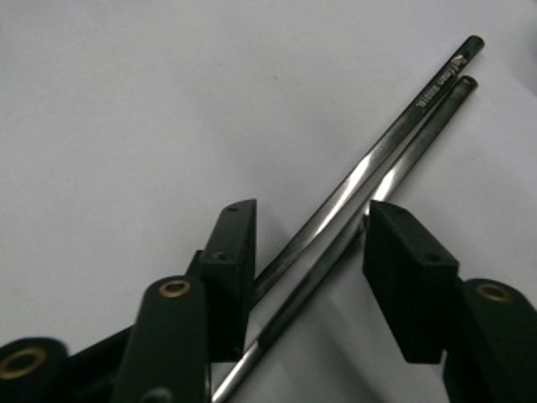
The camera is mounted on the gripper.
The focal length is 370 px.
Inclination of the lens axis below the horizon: 69°
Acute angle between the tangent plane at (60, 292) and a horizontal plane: 0°
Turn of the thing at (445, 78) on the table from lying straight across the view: 48°
